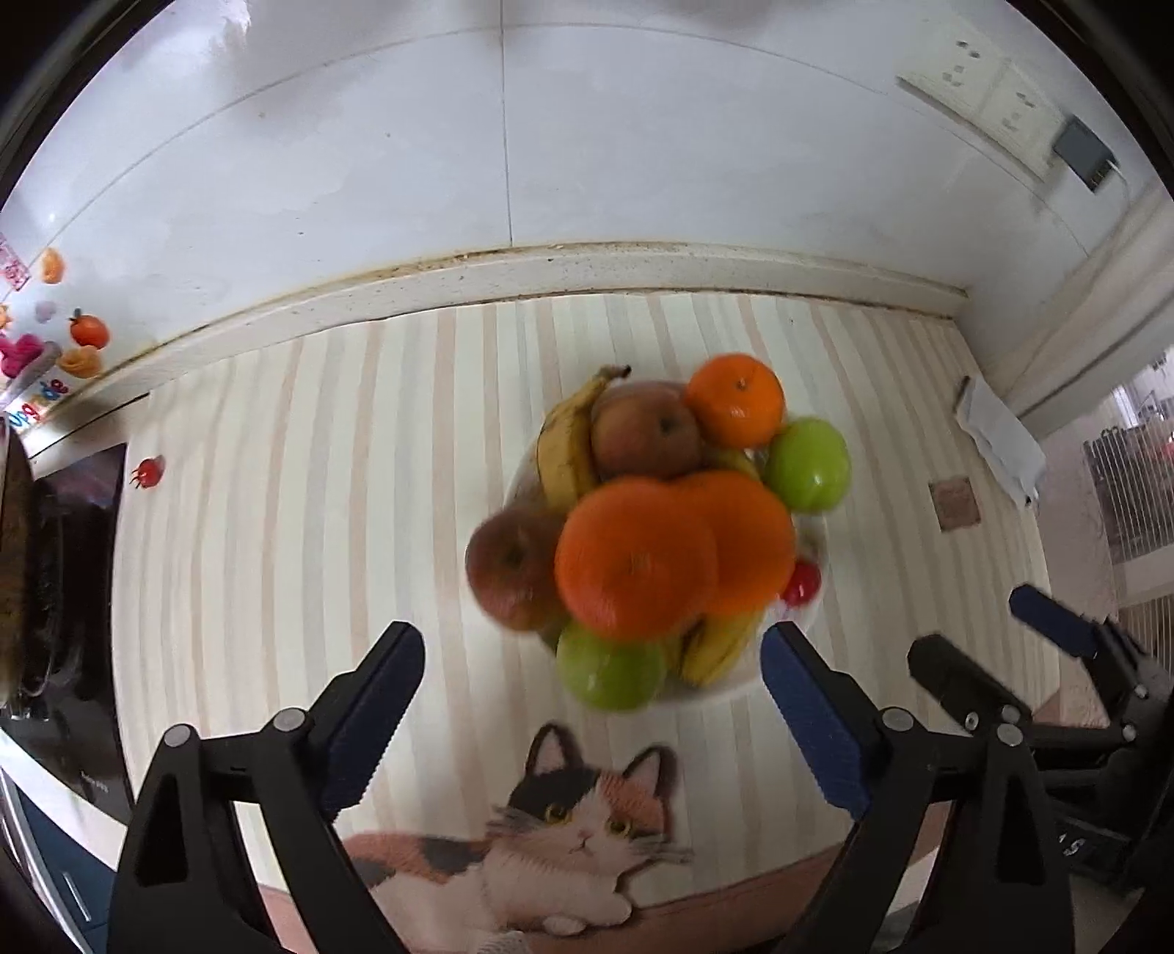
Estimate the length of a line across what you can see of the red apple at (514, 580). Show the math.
True size ≈ 5.8 cm
Endpoints: (512, 506), (516, 631)
Apparent size = √((516 - 512)² + (631 - 506)²) = 125 px
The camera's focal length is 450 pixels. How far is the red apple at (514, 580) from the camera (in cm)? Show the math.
Depth = focal length × true size / apparent size = 450 × 5.8 / 125 = 20.9 cm
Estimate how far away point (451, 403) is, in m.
0.317
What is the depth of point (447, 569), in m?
0.279
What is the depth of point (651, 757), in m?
0.248
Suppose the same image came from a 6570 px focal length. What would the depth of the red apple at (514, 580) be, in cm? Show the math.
Depth = focal length × true size / apparent size = 6570 × 5.8 / 125 = 304.8 cm
